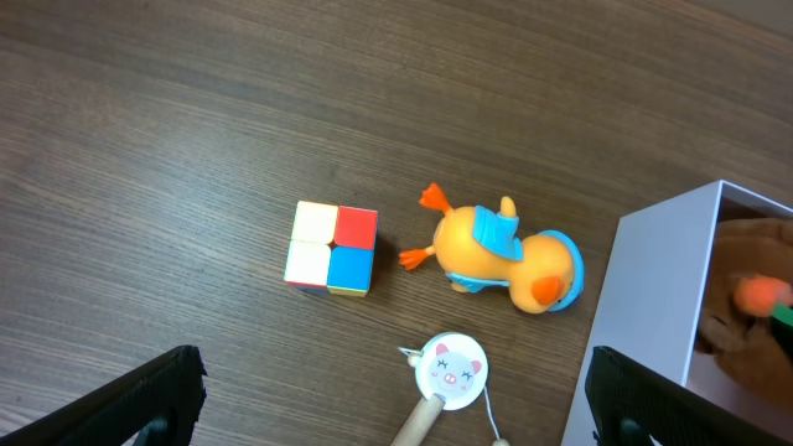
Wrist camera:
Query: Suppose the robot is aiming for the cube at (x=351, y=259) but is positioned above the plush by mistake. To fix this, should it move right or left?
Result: left
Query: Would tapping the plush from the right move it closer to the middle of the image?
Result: yes
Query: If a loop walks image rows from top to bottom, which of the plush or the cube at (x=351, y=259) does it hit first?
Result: the cube
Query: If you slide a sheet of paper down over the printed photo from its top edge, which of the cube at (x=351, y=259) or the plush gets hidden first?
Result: the cube
